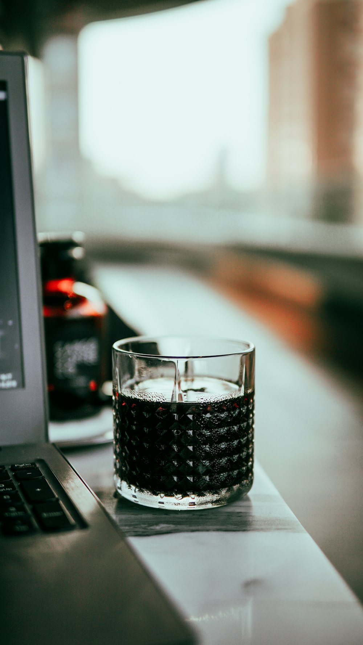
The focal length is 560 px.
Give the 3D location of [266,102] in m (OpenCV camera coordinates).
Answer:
(0.66, -1.71, 4.34)

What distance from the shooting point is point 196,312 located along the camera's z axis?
1446 mm

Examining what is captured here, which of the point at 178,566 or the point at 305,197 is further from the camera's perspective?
the point at 305,197

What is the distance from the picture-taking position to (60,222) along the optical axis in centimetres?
436

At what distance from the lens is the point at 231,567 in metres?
0.26

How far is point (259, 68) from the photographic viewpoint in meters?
4.15

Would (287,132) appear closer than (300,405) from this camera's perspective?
No

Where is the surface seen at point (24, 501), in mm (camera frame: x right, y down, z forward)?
(-71, 82, 255)

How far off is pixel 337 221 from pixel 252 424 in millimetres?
2565

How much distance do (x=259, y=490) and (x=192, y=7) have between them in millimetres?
1080

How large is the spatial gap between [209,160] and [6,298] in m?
4.01

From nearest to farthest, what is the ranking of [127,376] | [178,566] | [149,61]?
1. [178,566]
2. [127,376]
3. [149,61]

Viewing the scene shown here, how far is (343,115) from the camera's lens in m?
3.92

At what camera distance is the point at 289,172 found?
3.89m

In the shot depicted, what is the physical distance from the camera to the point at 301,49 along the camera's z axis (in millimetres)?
3959

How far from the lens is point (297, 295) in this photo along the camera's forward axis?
2066mm

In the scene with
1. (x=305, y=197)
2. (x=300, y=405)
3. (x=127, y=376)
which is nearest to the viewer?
(x=127, y=376)

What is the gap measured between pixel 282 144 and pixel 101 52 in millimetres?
1533

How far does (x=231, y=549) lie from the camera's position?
0.27 metres

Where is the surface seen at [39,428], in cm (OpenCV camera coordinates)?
(-9, 7, 36)

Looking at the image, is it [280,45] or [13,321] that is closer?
[13,321]

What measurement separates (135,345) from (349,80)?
3.91 metres

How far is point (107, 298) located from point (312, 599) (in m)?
1.06
